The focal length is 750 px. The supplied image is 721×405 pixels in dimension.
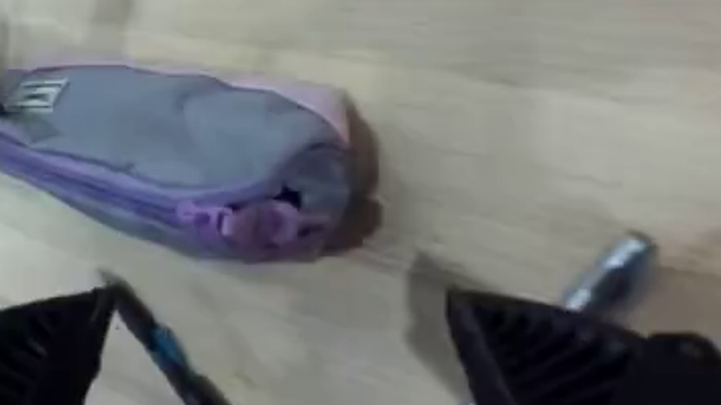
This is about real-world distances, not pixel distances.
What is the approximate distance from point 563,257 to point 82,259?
0.912ft

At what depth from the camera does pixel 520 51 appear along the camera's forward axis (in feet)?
1.030

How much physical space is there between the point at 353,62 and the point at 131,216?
0.126 m

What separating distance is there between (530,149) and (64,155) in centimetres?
19.1

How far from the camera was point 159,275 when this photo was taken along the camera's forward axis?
40.4 centimetres

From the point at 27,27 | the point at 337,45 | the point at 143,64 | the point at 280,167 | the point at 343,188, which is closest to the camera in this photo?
the point at 280,167

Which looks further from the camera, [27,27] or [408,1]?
[27,27]

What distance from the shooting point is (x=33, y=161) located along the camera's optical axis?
1.002 ft

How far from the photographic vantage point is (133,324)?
0.402 m

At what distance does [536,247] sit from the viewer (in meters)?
0.309

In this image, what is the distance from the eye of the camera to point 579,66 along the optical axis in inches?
11.94

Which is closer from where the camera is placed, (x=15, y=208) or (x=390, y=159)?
(x=390, y=159)

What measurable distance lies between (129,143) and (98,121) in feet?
0.115

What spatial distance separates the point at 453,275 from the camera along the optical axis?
325 mm

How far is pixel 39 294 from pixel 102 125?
18.4cm

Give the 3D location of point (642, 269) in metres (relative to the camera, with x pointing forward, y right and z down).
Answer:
(0.287, 0.102, 0.025)

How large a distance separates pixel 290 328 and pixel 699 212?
0.605 feet

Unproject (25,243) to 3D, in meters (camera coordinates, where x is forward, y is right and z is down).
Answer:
(0.457, -0.215, 0.026)

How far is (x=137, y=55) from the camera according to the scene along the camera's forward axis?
1.348ft

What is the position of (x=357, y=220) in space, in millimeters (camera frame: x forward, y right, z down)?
(347, -2, 9)

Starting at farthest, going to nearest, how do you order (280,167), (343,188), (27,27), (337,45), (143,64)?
(27,27)
(143,64)
(337,45)
(343,188)
(280,167)

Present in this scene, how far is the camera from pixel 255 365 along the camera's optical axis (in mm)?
373
